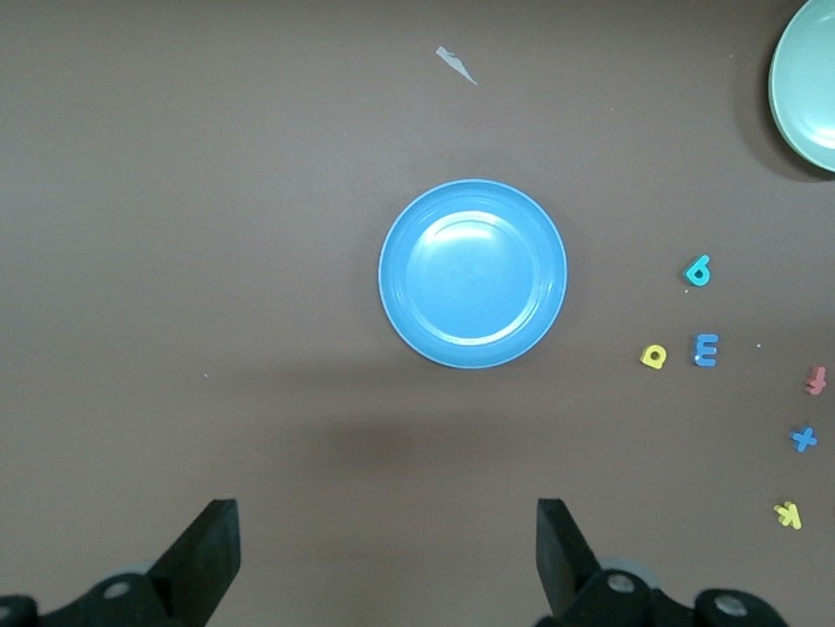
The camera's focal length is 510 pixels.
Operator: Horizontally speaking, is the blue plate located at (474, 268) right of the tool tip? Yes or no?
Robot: yes
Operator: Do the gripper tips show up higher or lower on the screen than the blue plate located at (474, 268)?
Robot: lower
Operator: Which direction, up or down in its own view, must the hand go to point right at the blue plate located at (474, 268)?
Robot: up
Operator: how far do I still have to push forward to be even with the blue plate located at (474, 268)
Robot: about 38.9 cm
